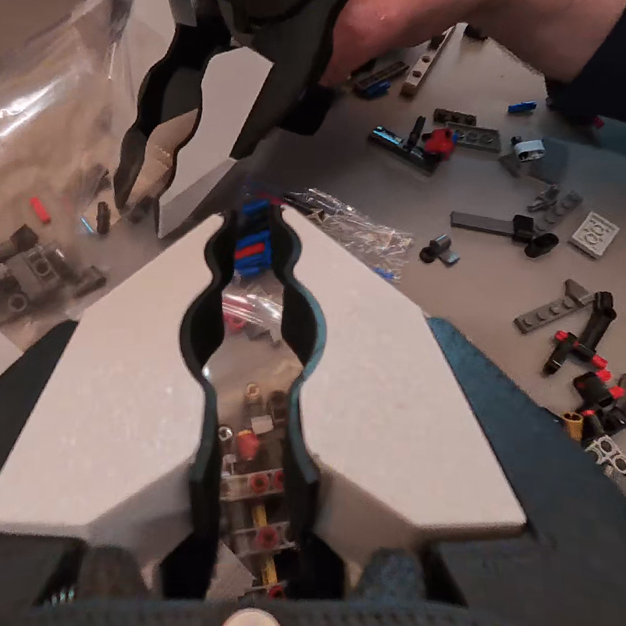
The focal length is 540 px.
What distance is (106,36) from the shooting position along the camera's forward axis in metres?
0.206

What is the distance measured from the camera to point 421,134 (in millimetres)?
313

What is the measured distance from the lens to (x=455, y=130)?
1.036ft

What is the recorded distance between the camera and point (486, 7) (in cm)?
24.2

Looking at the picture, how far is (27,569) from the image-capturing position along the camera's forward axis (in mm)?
58

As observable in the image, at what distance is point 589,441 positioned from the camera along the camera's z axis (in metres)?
0.244

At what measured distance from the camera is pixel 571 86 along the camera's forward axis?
0.279m

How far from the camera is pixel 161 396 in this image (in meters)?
0.079

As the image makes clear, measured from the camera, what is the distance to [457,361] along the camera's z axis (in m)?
0.090
